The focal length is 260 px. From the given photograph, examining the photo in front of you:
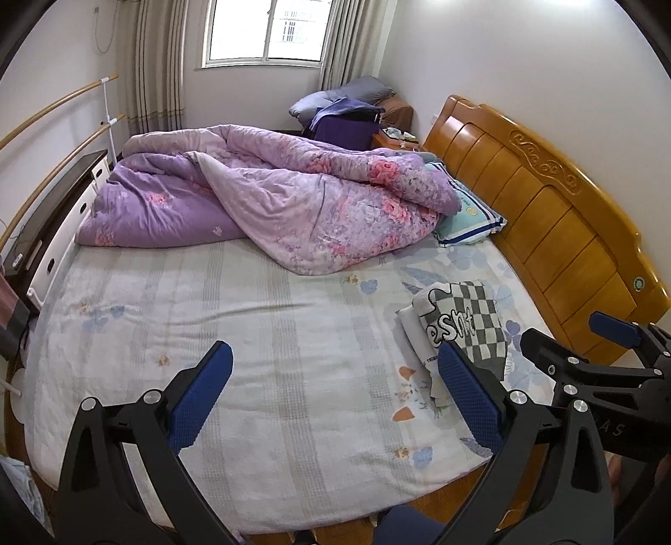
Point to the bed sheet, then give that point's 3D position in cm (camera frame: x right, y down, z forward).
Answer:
[234, 335], at (-27.2, 17.1, 65.0)

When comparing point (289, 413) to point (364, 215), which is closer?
point (289, 413)

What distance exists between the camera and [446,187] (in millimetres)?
913

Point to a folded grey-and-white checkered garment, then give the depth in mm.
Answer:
[462, 321], 628 mm

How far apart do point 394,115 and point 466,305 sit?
6.560ft

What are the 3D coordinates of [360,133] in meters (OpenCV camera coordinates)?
(0.216, -1.175, 1.960)

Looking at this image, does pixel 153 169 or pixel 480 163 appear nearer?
pixel 153 169

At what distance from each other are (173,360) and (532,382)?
114.9 cm

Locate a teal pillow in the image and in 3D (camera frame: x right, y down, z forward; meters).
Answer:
(474,218), at (0.664, -0.254, 1.092)

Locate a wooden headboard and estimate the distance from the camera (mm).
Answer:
[546, 214], 848 mm

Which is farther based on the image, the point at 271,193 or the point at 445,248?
the point at 445,248

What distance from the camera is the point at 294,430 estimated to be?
0.52 m

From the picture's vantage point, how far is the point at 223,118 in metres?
2.45

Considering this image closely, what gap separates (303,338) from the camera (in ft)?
2.25

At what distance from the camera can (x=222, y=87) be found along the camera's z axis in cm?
216.9

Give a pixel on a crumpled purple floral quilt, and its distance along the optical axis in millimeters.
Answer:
(292, 196), 881 millimeters

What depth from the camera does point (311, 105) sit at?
2080 mm

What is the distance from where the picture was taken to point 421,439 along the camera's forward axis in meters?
0.54

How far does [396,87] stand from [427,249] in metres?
2.17

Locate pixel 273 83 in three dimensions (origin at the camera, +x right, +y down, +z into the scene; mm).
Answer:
(-707, -2166, 2324)

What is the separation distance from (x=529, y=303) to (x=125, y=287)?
156.6cm

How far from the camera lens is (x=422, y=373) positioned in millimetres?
665
